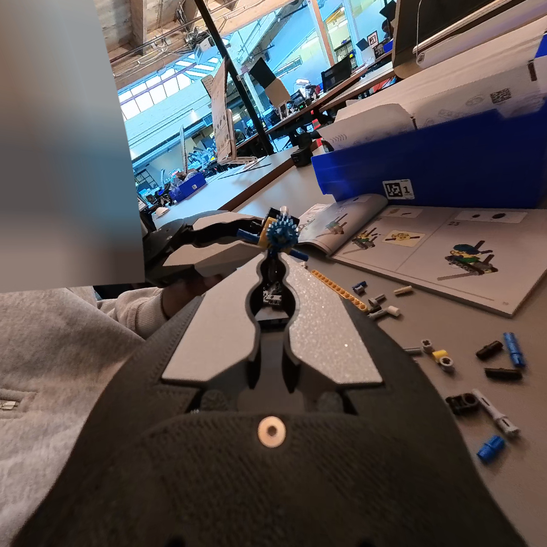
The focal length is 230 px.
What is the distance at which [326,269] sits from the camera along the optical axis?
12.30 inches

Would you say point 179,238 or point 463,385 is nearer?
point 463,385

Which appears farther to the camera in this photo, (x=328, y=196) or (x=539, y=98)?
(x=328, y=196)

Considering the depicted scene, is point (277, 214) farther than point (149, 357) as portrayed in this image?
Yes

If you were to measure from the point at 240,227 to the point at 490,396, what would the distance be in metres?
0.21

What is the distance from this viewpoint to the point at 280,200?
65.2 centimetres

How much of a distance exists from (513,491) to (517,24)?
0.44m

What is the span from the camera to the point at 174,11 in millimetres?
4638

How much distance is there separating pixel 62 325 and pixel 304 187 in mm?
587

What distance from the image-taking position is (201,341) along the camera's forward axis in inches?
2.96

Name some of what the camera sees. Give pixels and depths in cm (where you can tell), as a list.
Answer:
- open instruction booklet (414, 245): 25.8 cm
- long yellow beam (339, 289)

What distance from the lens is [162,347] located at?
7.3 centimetres

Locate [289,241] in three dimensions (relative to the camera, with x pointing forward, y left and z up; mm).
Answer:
(153, -10, 21)

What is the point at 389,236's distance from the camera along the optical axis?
0.959 feet

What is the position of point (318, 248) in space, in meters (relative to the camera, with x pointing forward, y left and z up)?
(0.327, -0.065, 0.036)

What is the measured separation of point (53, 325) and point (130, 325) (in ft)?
0.32

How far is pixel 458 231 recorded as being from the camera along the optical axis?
0.24m

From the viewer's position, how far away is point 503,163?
209 mm
